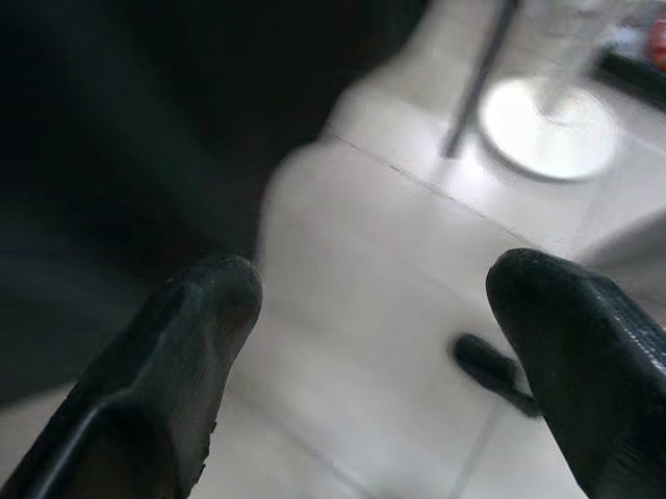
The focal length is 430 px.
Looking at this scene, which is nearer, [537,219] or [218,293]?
[218,293]

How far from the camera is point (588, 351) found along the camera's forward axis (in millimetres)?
67

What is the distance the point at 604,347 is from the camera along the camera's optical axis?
0.064 m

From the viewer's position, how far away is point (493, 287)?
0.327ft

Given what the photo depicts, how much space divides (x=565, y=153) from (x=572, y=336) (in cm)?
99.3

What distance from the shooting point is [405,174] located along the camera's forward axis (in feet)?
2.972

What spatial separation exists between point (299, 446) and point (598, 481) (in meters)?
0.678

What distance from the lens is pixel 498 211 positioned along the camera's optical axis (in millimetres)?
870

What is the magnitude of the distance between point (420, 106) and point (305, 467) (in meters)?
0.793

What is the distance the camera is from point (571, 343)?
0.235ft

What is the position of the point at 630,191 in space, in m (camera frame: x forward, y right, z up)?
(0.891, 0.619, 0.118)

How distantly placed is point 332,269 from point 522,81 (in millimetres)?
622

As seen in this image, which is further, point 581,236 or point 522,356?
point 581,236

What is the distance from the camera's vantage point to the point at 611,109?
3.287ft

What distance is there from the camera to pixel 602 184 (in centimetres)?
89.7

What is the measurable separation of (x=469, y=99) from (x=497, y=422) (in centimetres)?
56.8

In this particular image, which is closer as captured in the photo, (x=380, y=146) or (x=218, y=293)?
(x=218, y=293)

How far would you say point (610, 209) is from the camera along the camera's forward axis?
0.870m

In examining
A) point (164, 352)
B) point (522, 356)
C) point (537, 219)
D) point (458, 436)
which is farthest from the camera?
point (537, 219)

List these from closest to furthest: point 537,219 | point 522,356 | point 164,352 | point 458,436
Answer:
1. point 164,352
2. point 522,356
3. point 458,436
4. point 537,219

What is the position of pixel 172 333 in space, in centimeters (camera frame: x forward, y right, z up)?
(6.4, -2.5, -1.3)

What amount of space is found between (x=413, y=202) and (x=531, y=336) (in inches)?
31.85

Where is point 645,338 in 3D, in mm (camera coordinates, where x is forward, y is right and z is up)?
(61, 45, -13)
